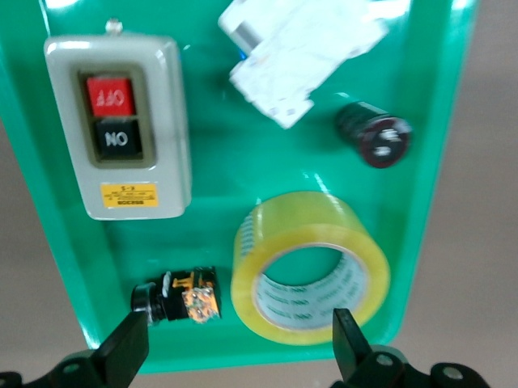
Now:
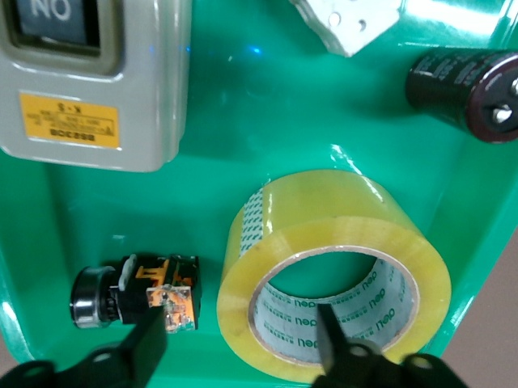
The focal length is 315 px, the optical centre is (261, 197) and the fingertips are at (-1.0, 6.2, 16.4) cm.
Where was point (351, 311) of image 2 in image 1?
[331, 290]
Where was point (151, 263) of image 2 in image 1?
[182, 275]
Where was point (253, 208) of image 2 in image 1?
[247, 227]
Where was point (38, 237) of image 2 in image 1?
[102, 268]
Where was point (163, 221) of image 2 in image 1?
[185, 245]
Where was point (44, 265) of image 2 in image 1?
[107, 287]
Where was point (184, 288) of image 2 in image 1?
[208, 289]
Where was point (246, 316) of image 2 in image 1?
[252, 300]
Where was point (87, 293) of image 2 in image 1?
[141, 302]
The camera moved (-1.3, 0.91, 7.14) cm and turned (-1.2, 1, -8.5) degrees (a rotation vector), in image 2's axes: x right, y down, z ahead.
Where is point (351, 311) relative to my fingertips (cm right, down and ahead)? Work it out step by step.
In image 1: (331, 290)
Lens distortion: small
Without the rotation = (331, 290) rotated by (1.2, -1, 8.5) degrees = (311, 291)
Disparity in x = 311 - 351 = -40 px
Pixels from centre = 311 - 261 = 50 px
Depth = (focal length × move right - pixels from centre × move ahead) / disparity = (315 × (-1.3) - 50 × 7.14) / (-40) = (-409.5 - 357) / (-40) = -766.5 / (-40) = 19.2 cm
Right of the camera = (x - centre x) × depth / focal length = (351 - 261) × 19.2 / 315 = 5.5 cm
Down from the camera = (y - centre y) × depth / focal length = (311 - 197) × 19.2 / 315 = 6.9 cm
From the fingertips = (right, down, depth) - fingertips = (5.5, 6.9, 19.2) - (-1.0, 6.2, 16.4) = (6.5, 0.7, 2.8) cm
If I closed now, would that point be between the fingertips? no
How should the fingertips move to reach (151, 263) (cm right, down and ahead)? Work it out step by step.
In image 1: (182, 275)
Lens distortion: small
Without the rotation = (182, 275) rotated by (1.2, -1, 8.5) degrees = (166, 256)
Disparity in x = 166 - 151 = 15 px
Pixels from centre = 166 - 261 = -95 px
Depth = (focal length × move right - pixels from centre × move ahead) / disparity = (315 × (-1.3) - (-95) × 7.14) / 15 = (-409.5 - (-678.3)) / 15 = 268.8 / 15 = 17.9 cm
Right of the camera = (x - centre x) × depth / focal length = (151 - 261) × 17.9 / 315 = -6.3 cm
Down from the camera = (y - centre y) × depth / focal length = (263 - 197) × 17.9 / 315 = 3.8 cm
From the fingertips = (right, down, depth) - fingertips = (-6.3, 3.8, 17.9) - (-1.0, 6.2, 16.4) = (-5.3, -2.4, 1.5) cm
If I closed now, would that point be between the fingertips? no
